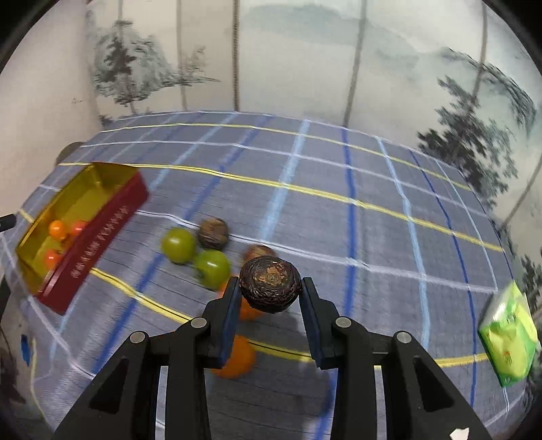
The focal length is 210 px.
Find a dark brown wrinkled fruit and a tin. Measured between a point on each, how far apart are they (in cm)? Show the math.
Dark brown wrinkled fruit: pixel (270, 282), depth ≈ 10.6 cm
Tin: pixel (98, 233), depth ≈ 19.6 cm
Offset in the image plane ≈ 21.6 cm
Depth offset = 19.6 - 10.6 = 9.0 cm
Distance = sqrt(offset in the image plane^2 + depth offset^2) = sqrt(21.6^2 + 9.0^2) = 23.4 cm
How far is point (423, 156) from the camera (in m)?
0.458
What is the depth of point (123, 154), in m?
0.386
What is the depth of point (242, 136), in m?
0.423
